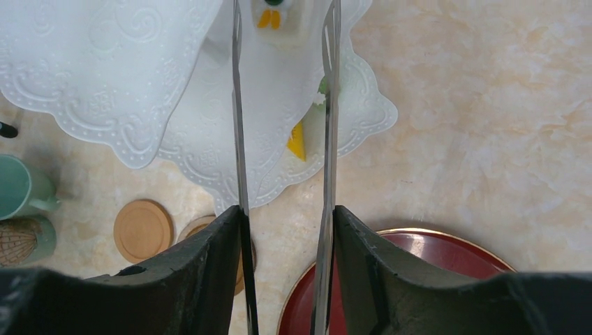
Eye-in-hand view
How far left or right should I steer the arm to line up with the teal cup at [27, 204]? left: 13.3 inches
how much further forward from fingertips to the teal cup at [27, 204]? approximately 5.2 inches
